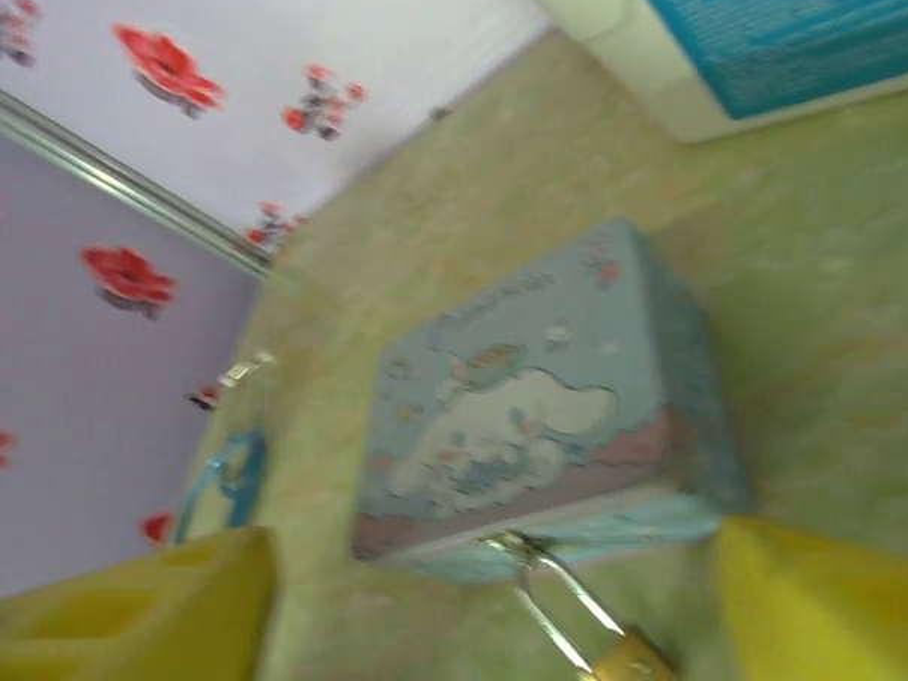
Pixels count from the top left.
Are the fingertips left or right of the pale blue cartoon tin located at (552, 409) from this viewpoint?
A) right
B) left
B
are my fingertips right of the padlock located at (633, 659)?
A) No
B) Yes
A
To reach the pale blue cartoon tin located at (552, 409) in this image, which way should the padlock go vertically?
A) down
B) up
B
